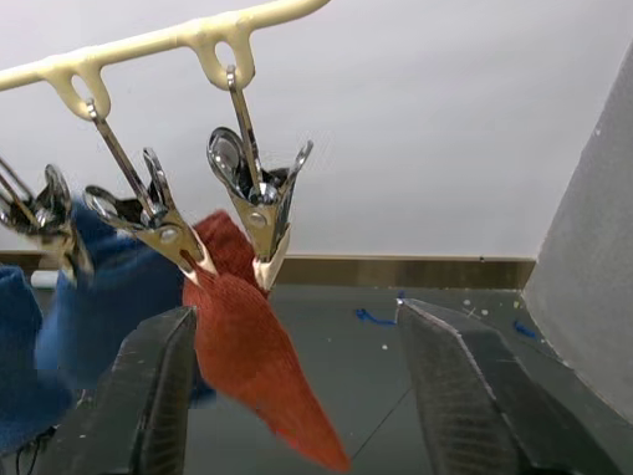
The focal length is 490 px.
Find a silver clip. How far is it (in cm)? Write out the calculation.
Pixel: (39, 216)
Endpoints: (10, 228), (57, 171)
Apparent size = sqrt((57 - 10)^2 + (228 - 171)^2) = 74 px
Physical size ≈ 3.0 cm
Distance = focal length * physical size / apparent size = 490 * 3.0 / 74 = 19.9 cm
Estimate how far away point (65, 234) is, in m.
0.203
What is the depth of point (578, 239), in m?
0.886
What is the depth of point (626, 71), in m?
0.724
